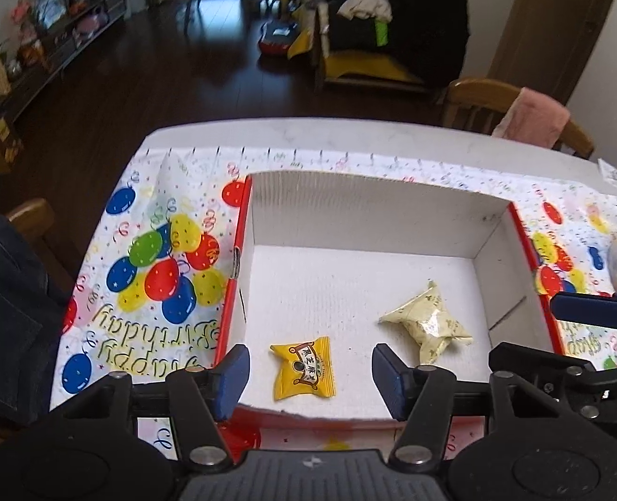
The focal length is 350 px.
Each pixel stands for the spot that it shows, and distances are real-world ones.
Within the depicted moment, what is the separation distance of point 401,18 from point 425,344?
1799 millimetres

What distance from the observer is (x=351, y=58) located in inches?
68.58

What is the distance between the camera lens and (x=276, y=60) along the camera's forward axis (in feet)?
7.437

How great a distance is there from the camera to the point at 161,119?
1.777 metres

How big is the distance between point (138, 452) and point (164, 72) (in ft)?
8.794

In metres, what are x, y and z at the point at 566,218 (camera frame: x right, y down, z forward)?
(0.442, -0.061, 0.483)

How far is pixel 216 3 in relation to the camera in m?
3.259

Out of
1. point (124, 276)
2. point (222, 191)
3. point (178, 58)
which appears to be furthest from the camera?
point (178, 58)

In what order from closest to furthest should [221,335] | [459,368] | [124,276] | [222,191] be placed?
1. [221,335]
2. [459,368]
3. [124,276]
4. [222,191]

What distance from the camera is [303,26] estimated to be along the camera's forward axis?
1.827 metres

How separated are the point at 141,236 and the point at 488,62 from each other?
2.326m

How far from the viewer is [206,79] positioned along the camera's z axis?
2064 mm

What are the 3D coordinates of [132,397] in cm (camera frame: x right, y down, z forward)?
(-4.9, 4.0, 8.2)

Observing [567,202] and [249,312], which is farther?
[567,202]

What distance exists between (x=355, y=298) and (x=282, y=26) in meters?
2.822

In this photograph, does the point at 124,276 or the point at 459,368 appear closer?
the point at 459,368

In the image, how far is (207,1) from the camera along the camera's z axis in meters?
3.312

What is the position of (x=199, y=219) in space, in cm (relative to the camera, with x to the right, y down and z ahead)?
(-13.5, -3.9, 42.0)

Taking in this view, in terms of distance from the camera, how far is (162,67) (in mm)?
2199

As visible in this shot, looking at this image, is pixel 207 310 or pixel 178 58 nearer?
pixel 207 310

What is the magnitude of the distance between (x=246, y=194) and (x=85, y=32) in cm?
354.9

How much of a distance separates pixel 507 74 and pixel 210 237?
237.9 centimetres

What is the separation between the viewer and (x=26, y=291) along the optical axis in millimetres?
397
